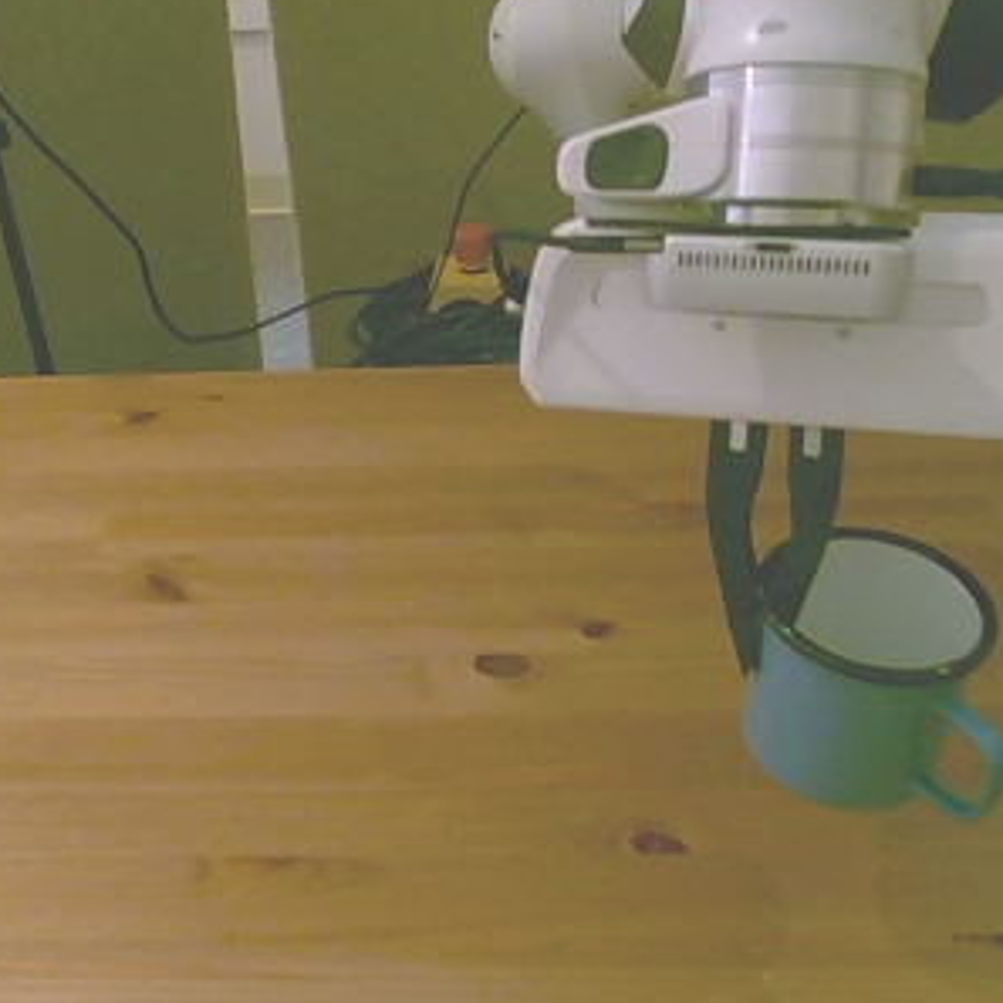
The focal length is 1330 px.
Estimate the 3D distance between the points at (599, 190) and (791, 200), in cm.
7.1
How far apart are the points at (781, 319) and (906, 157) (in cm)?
7.0
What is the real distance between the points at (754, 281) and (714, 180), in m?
0.044
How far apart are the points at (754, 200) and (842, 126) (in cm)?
3.7
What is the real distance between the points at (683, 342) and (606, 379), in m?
0.033
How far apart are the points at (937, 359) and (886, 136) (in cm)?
8.0
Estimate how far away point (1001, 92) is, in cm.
55.4
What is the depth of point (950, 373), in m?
0.471
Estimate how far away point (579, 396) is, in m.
0.517
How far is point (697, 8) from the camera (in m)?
0.492
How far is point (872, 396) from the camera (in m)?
0.480
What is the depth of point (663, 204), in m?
0.483
